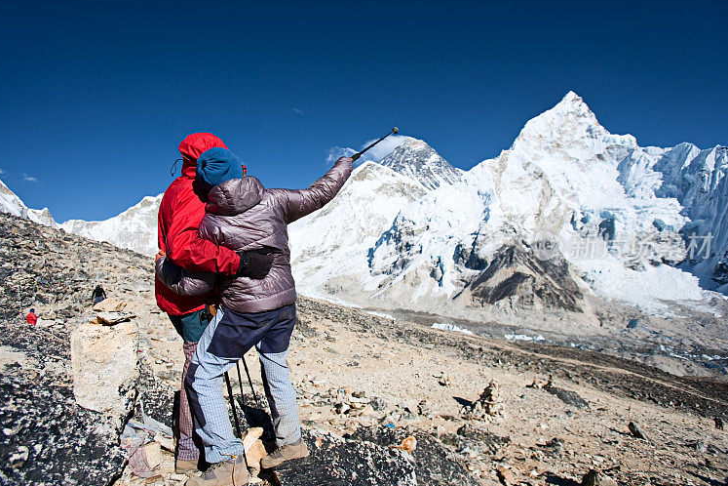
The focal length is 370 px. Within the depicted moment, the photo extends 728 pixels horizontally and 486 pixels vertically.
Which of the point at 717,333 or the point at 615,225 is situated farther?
the point at 615,225

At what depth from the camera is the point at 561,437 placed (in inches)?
227

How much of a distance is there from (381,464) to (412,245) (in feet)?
188

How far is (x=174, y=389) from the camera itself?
354cm

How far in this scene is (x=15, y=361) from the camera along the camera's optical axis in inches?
102

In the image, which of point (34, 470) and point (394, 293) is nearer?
point (34, 470)

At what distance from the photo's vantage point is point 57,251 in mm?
9178

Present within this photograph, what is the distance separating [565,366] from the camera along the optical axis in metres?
14.8

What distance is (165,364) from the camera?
206 inches

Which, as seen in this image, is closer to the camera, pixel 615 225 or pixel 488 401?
pixel 488 401

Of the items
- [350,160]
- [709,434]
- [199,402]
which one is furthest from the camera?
[709,434]

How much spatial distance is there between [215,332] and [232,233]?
65 cm

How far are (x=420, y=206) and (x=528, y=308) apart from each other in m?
27.4

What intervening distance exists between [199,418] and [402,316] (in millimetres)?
35751

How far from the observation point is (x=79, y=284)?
24.7ft

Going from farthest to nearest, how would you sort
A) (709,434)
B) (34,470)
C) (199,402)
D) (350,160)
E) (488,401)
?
1. (709,434)
2. (488,401)
3. (350,160)
4. (199,402)
5. (34,470)

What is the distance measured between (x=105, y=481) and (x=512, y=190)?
70.2 metres

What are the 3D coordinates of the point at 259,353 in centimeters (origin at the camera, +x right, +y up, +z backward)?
(-76, -81, -265)

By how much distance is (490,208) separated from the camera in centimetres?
5649

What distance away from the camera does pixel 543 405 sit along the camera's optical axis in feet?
24.3

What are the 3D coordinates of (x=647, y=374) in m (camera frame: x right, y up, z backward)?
(14.05, -6.51, -18.21)

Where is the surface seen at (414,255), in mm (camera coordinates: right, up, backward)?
(7832, -1920, -56852)

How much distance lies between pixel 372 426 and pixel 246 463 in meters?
2.26
